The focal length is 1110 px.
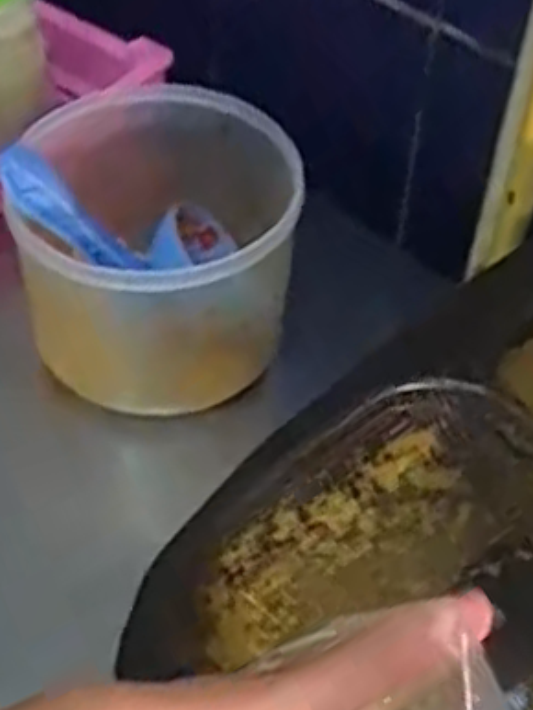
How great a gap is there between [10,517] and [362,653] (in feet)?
1.76

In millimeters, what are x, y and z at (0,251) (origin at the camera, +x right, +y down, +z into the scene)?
(-191, -75, 785)

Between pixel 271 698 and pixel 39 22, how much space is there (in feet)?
2.16

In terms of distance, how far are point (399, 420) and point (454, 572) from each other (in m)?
0.09

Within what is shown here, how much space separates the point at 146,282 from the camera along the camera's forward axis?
574mm

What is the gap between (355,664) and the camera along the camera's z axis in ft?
0.77

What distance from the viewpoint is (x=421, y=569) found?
58.8 centimetres

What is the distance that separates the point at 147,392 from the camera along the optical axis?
0.66m

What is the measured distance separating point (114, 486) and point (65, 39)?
0.33 meters

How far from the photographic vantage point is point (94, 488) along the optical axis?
28.84 inches

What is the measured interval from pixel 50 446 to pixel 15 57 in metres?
0.29

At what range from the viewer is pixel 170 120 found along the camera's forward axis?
2.306 ft

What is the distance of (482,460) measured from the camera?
23.10 inches

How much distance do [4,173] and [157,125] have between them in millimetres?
137

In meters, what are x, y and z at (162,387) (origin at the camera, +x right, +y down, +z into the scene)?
(-0.062, 0.019, 0.659)

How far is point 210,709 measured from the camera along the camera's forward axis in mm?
221

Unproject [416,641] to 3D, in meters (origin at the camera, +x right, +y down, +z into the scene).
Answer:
(0.032, 0.062, 0.242)

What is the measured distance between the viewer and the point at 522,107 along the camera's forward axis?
65.7 centimetres
